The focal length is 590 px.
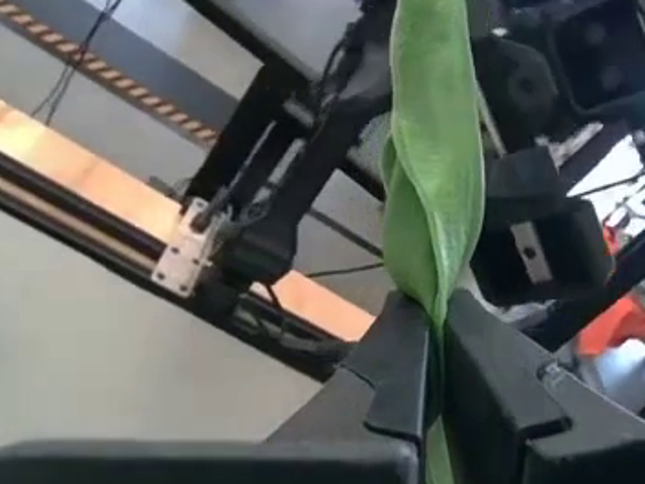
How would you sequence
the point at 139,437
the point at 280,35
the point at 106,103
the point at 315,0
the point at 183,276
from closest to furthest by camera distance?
the point at 139,437, the point at 183,276, the point at 280,35, the point at 315,0, the point at 106,103

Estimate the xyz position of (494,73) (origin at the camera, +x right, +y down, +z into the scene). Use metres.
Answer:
(0.072, -0.070, 0.240)

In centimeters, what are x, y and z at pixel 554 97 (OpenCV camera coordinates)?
(9.9, -6.1, 24.2)

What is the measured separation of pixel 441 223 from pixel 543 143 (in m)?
0.179

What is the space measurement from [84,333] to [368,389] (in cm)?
64.8

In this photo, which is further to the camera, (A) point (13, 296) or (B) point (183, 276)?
(B) point (183, 276)

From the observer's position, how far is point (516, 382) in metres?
0.068

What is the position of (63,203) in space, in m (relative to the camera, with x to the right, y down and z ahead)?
(-0.314, -0.047, 0.748)

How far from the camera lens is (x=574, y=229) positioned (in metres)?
0.240

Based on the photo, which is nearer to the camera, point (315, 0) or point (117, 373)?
point (117, 373)

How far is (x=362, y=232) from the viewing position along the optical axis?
2.841 m

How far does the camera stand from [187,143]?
253.9 cm

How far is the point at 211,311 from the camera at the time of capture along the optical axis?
760 millimetres

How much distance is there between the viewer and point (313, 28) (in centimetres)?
129.2

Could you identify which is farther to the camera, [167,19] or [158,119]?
[167,19]

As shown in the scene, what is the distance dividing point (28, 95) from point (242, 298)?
1.813 m

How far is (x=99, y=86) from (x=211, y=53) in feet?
3.025

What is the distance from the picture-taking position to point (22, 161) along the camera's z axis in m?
0.759

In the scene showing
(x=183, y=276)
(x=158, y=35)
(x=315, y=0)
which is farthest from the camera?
(x=158, y=35)

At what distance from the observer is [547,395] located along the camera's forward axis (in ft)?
0.213

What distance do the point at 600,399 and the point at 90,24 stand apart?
120.82 inches

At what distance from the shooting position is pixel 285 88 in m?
1.151

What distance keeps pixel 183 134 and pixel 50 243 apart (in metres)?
1.943
